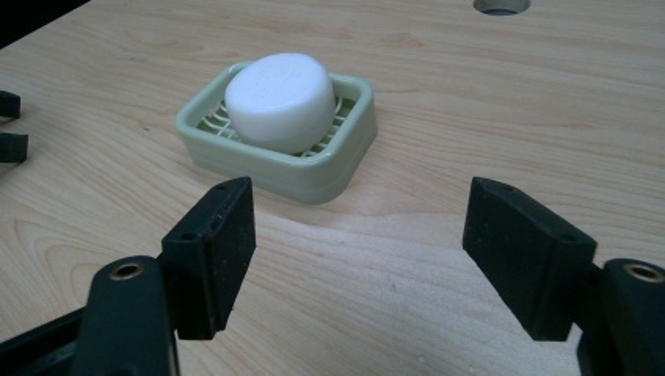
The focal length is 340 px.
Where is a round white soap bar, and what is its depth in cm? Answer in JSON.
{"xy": [279, 96], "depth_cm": 19.4}
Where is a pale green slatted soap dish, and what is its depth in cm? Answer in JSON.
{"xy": [308, 176], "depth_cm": 18.9}
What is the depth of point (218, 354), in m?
0.160
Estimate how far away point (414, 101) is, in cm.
25.0
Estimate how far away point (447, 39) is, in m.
0.295
